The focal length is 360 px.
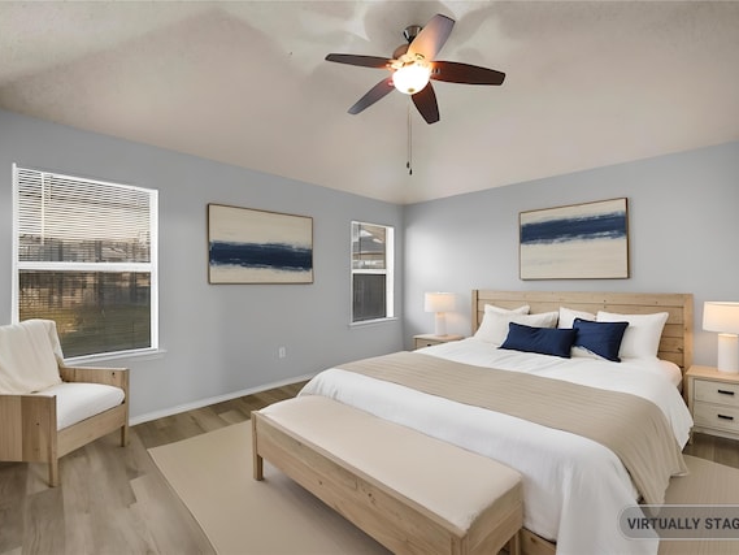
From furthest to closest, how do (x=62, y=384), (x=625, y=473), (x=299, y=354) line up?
(x=299, y=354), (x=62, y=384), (x=625, y=473)

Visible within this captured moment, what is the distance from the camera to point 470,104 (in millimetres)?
3261

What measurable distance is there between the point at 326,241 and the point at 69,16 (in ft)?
9.89

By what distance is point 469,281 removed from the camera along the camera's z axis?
4.77 m

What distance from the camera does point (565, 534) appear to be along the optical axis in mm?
1456

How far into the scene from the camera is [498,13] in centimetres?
224

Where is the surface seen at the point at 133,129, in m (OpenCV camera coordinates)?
(-1.96, -1.22, 2.99)

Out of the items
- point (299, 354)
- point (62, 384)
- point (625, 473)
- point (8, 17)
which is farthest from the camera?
point (299, 354)

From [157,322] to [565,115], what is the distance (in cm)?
406

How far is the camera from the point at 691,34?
2.32 metres

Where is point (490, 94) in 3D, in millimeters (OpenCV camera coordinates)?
(1014, -1542, 3086)

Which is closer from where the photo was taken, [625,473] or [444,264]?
[625,473]

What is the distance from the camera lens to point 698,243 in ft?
10.6

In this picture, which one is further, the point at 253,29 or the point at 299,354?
the point at 299,354

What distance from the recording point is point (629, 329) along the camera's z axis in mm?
3208

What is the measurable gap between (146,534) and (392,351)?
397 cm

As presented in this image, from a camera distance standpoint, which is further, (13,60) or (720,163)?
(720,163)

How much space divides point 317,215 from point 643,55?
3298 millimetres

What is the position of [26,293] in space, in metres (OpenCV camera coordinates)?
(-2.59, 0.12, 2.72)

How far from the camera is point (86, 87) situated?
2527 mm

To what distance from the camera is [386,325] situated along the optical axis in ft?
17.7

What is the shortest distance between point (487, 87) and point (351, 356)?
11.4 feet

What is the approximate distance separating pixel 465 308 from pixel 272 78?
345 cm
